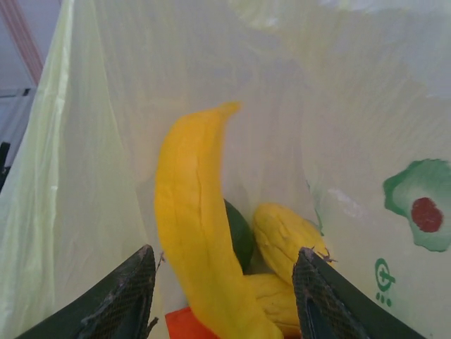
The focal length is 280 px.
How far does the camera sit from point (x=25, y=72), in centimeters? about 48.1 cm
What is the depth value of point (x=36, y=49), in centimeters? about 46.1 cm
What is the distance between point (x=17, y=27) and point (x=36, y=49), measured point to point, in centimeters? about 3.7 cm
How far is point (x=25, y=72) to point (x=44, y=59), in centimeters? about 4.2 cm
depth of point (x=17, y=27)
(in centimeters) about 43.5 cm
